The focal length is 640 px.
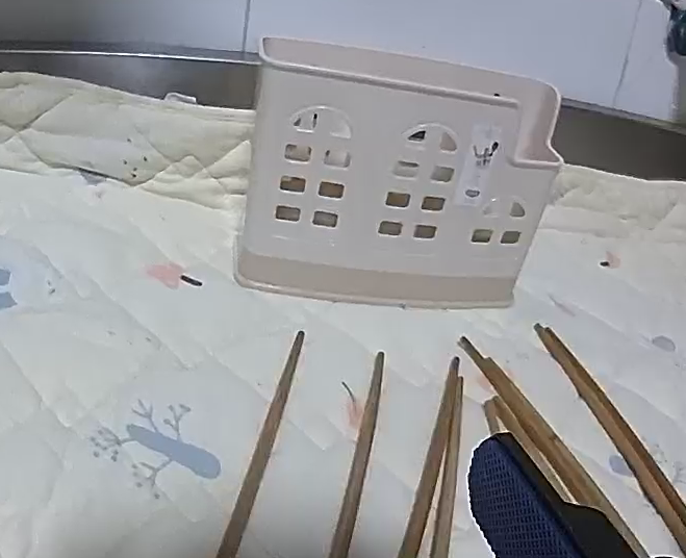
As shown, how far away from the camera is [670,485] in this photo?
0.31m

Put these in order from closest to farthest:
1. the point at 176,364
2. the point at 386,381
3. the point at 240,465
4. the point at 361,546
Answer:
1. the point at 361,546
2. the point at 240,465
3. the point at 176,364
4. the point at 386,381

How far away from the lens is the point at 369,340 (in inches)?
14.84

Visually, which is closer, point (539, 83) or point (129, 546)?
point (129, 546)

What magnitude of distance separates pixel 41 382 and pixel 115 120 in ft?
0.63

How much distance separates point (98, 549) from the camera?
225 mm

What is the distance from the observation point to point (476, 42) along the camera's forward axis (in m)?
0.47

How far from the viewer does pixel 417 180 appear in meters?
0.36

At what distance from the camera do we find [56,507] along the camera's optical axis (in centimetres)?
23.5

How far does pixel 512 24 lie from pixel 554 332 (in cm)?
24.0

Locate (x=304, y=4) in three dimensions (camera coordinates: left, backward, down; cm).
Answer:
(2.2, -43.1, -19.6)

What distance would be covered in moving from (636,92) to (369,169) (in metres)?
0.33

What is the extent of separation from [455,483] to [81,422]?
0.589ft

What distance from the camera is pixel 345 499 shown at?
27.8cm

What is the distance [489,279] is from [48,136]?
31.0 centimetres

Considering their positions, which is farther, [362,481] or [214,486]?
[362,481]

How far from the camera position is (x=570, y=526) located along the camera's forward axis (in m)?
0.09

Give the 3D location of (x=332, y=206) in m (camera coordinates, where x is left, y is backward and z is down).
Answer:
(0.006, -0.369, -0.041)

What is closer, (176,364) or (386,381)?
(176,364)

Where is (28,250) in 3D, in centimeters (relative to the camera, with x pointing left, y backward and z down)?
(19.1, -35.9, -1.7)

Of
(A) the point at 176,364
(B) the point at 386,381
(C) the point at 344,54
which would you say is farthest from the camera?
(C) the point at 344,54

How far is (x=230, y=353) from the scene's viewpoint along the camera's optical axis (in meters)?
0.34

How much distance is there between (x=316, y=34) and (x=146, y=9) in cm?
12.5
